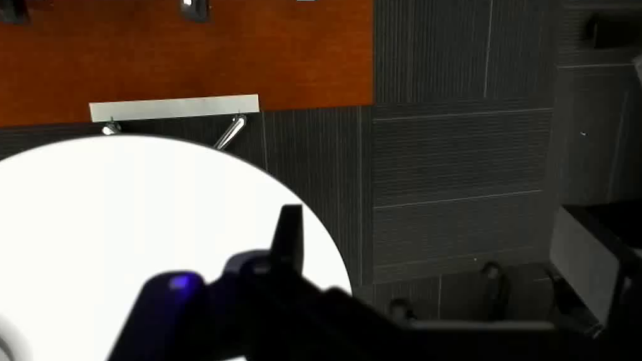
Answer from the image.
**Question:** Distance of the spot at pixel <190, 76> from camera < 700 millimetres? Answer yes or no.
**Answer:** no

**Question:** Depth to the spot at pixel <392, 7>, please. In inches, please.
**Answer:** 61.5

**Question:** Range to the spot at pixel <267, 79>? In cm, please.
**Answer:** 149.7

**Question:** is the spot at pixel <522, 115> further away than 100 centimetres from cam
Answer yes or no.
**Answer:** yes

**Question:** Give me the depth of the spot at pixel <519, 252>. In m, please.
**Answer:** 2.011

